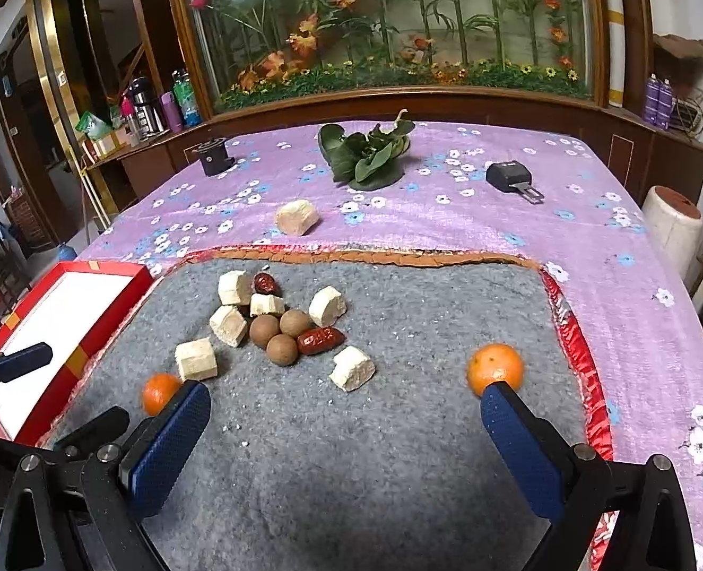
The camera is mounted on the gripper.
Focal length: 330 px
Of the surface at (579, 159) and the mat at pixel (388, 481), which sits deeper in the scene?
The surface at (579, 159).
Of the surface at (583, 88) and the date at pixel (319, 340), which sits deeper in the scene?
The surface at (583, 88).
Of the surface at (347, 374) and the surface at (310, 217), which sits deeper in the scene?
The surface at (310, 217).
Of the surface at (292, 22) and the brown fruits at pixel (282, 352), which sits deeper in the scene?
The surface at (292, 22).
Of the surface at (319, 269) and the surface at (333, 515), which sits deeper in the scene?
The surface at (319, 269).
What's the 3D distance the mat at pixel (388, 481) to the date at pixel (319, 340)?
10.2 centimetres.
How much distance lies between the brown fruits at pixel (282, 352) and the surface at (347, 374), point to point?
4.9 centimetres.
